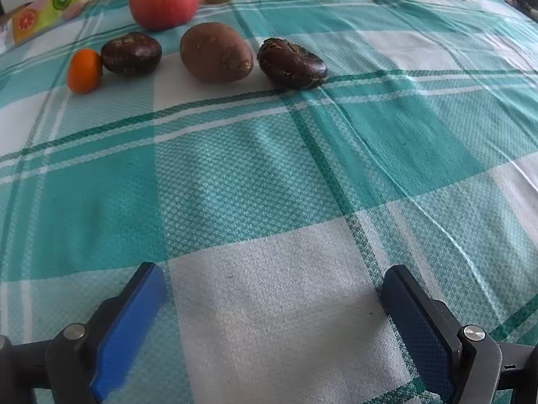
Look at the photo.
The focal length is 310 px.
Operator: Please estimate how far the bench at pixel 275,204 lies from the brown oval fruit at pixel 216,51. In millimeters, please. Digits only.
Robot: 99
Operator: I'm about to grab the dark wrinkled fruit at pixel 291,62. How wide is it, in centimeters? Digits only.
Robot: 4.4
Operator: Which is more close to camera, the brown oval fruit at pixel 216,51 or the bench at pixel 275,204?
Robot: bench
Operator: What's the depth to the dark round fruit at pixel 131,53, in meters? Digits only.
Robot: 0.186
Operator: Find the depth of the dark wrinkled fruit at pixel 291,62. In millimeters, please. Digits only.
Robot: 172
